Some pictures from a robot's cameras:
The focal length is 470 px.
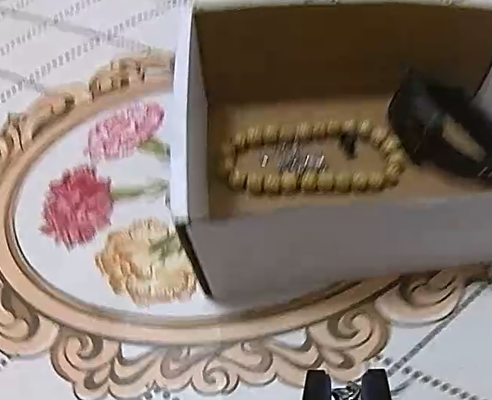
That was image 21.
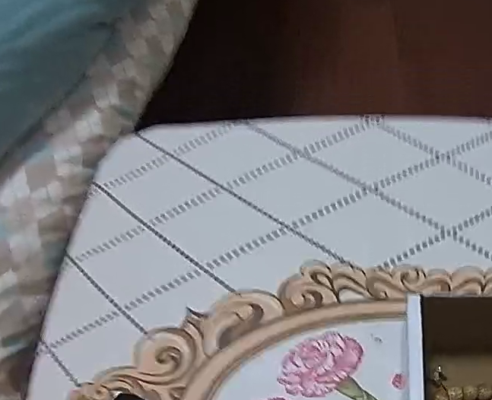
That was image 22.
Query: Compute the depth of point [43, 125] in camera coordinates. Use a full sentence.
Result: The z-distance from the camera to point [43, 125] is 418 mm.
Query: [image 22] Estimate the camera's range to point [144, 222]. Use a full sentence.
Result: The distance from the camera to point [144, 222] is 340 mm.
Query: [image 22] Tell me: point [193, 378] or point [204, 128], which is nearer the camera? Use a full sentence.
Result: Looking at point [193, 378] and point [204, 128], the camera sits closer to point [193, 378].
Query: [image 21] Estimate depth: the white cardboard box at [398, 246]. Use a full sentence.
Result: Looking through the camera, the white cardboard box at [398, 246] is about 179 mm away.
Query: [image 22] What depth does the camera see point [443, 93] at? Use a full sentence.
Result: The estimated depth of point [443, 93] from the camera is 994 mm.
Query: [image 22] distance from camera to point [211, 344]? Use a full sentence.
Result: The distance from the camera to point [211, 344] is 270 mm.
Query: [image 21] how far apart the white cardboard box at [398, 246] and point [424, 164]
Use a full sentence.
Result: From the white cardboard box at [398, 246] to point [424, 164] it is 72 mm.
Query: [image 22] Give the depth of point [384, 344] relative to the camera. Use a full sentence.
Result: Point [384, 344] sits 246 mm from the camera.
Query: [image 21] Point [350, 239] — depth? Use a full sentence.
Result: Relative to the camera, point [350, 239] sits at a depth of 168 mm.
